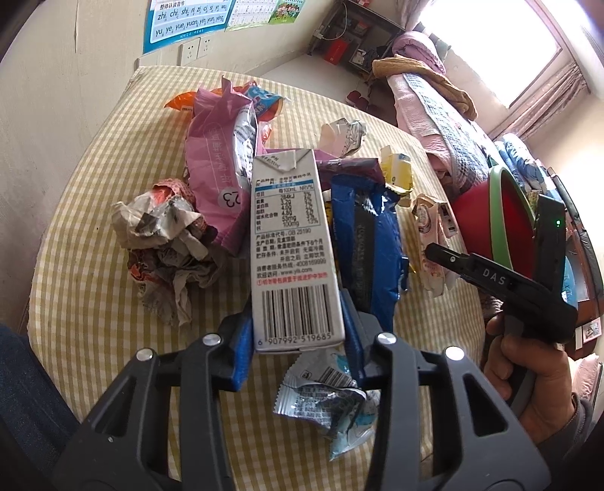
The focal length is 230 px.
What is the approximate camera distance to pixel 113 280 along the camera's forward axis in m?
0.12

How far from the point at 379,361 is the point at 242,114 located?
172 millimetres

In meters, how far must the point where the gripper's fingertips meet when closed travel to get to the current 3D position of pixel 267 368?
0.06

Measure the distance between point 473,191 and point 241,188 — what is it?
1.397 feet

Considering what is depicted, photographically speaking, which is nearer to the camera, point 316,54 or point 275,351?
point 275,351

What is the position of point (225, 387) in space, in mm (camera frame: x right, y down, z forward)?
(-24, 49, 61)

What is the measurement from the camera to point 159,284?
12.1 centimetres

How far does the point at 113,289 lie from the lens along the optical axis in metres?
0.12

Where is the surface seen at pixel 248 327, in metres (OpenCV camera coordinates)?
(-0.021, 0.037, 0.088)

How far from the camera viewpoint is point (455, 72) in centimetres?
164.8

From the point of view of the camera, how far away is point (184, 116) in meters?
0.22

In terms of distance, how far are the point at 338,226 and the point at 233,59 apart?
1.05 metres

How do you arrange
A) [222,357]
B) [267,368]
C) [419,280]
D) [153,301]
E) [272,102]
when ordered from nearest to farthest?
[222,357]
[153,301]
[267,368]
[272,102]
[419,280]

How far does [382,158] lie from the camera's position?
29.9 cm

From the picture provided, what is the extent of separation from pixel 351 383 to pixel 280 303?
0.09m

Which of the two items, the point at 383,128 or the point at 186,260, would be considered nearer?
the point at 186,260

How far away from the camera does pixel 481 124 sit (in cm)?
198.1

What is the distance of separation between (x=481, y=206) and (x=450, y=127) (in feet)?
1.24

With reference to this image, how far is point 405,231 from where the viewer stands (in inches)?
10.61

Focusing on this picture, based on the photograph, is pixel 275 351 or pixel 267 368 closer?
pixel 275 351

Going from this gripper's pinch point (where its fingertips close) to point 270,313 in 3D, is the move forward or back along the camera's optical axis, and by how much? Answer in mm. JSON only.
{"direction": "back", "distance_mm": 37}

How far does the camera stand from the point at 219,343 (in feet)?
0.24

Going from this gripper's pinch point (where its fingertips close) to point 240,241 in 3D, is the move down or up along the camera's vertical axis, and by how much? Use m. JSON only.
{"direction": "up", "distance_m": 0.032}

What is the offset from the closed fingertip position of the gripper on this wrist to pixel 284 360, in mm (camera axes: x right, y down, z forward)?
(-11, 54, 20)

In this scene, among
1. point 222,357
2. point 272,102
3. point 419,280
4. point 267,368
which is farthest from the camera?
point 419,280

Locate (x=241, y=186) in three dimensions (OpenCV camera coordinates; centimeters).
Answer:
(-3.4, -3.0, 13.1)

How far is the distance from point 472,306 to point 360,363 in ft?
1.04
